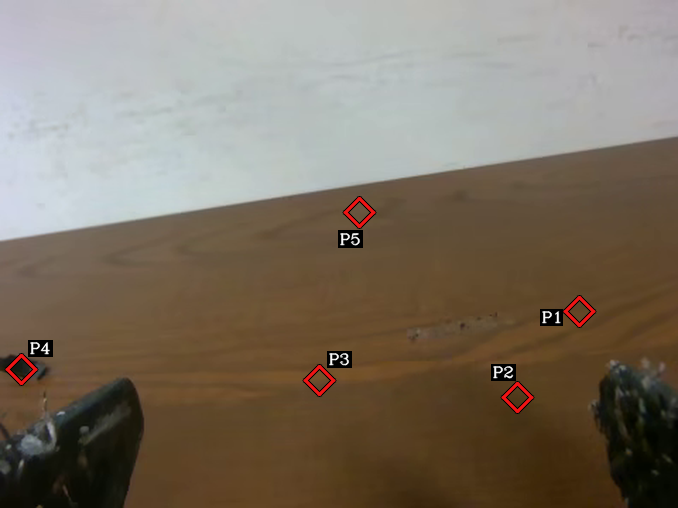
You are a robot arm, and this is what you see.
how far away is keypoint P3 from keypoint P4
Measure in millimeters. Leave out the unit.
265
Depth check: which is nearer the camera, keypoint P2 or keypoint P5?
keypoint P2
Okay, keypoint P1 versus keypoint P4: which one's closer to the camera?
keypoint P1
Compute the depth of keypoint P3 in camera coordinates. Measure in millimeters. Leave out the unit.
329
